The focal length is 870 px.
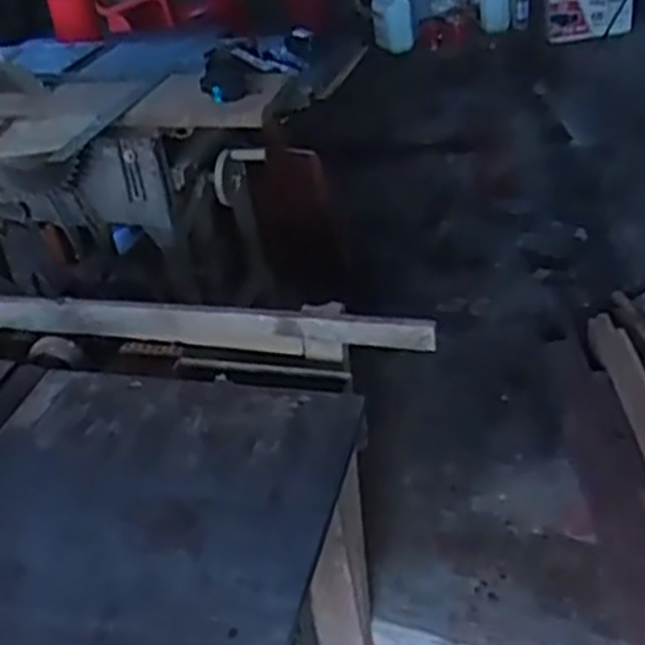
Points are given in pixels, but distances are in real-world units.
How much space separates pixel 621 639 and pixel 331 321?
2.393ft

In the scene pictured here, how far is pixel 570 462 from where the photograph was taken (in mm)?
1714

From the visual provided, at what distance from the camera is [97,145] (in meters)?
1.643

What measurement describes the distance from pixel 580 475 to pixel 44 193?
3.953 feet

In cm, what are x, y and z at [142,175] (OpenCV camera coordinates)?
(-36.2, -29.5, 171.8)

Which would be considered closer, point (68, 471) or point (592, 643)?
point (68, 471)

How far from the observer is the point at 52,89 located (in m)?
1.619

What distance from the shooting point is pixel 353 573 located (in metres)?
1.455

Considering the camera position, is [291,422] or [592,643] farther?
[592,643]

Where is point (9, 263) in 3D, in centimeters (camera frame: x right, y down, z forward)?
(-77.2, -14.5, 209.7)

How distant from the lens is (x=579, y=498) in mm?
1646

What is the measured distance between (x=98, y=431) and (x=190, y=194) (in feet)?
2.847

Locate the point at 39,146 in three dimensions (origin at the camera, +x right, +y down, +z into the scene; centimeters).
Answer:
(-48.8, -30.3, 145.4)

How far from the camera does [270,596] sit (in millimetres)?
842

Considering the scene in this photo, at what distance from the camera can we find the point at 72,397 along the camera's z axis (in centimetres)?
112.2

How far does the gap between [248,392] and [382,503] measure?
0.702 m

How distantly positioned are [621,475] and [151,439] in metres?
0.985

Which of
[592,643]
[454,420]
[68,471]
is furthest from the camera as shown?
[454,420]

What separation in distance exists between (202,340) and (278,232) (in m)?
0.807

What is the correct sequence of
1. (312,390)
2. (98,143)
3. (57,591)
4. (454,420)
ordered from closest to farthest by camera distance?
1. (57,591)
2. (312,390)
3. (98,143)
4. (454,420)

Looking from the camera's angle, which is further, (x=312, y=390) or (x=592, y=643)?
(x=592, y=643)

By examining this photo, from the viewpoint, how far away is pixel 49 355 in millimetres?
1252

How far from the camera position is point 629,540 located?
5.064 feet
